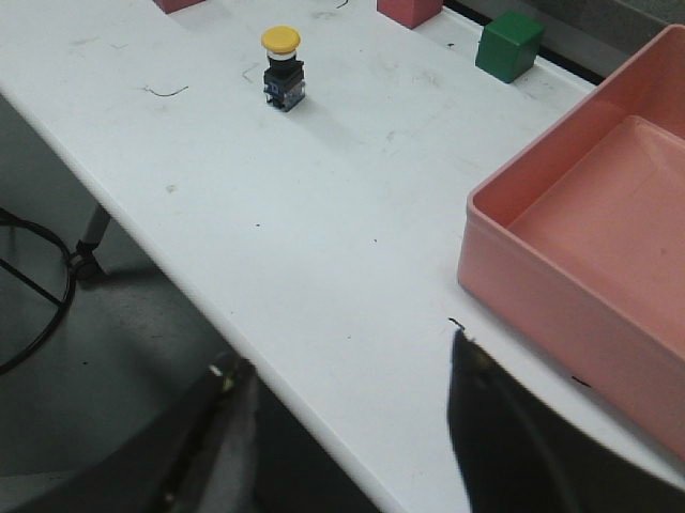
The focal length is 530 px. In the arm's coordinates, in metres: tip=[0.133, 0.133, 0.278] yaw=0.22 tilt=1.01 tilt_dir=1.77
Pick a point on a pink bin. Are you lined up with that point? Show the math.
Pink bin: pixel (574, 246)
Where the gripper would land if lowered straight down: below the image
Error right in the image ≈ 0.202 m
Error up in the image ≈ 0.228 m
Image right, in the arm's axes = (cos(yaw), sin(yaw)) = (cos(0.22), sin(0.22)) = (0.976, 0.218)
Image up, in the arm's axes = (-sin(yaw), cos(yaw)) = (-0.218, 0.976)
Move = error right × image right + error up × image up = 0.202 × (0.976, 0.218) + 0.228 × (-0.218, 0.976) = (0.147, 0.267) m
New position = tip + move = (0.133, 0.133) + (0.147, 0.267) = (0.280, 0.400) m
Distance to move = √(0.147² + 0.267²) = 0.305 m
Lined up (within 0.02 m)? 0.305 ≥ 0.02, so no
